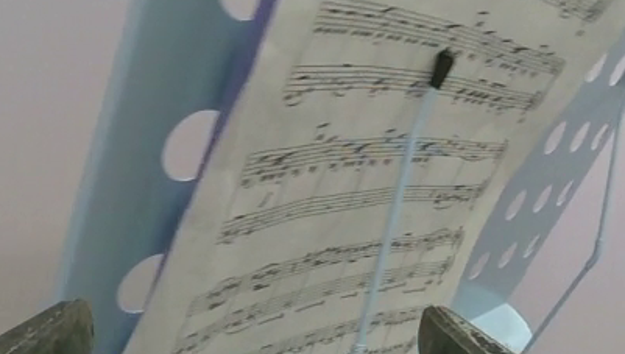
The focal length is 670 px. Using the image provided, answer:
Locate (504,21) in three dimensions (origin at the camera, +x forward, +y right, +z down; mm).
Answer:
(235, 65, -53)

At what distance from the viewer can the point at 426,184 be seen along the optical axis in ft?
0.850

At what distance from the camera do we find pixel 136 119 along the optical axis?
0.148m

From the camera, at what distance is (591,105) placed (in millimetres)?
376

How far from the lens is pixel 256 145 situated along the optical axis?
0.542ft

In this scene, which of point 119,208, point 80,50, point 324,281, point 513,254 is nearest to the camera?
point 119,208

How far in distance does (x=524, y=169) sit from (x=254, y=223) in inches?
8.49

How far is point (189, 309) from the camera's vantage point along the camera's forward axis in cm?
18.3

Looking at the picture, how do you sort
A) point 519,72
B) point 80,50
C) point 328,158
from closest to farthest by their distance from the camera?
point 328,158
point 519,72
point 80,50

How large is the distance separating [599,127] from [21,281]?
21.82 inches

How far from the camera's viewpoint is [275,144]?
171 mm

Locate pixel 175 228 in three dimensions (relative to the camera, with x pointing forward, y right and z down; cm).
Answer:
(17.0, -3.5, 1.3)

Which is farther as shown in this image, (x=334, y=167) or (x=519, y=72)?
(x=519, y=72)

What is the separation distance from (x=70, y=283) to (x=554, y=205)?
35.0 cm

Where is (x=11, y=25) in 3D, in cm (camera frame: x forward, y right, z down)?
(53.6, -24.3, -12.2)

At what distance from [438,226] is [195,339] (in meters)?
0.133

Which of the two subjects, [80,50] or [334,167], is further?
[80,50]

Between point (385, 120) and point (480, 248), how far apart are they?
194mm

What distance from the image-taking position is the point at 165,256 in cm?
16.7

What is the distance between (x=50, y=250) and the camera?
2.223 feet

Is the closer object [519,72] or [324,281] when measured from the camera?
[324,281]

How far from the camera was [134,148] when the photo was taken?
0.499 ft

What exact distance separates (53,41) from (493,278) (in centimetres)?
40.7
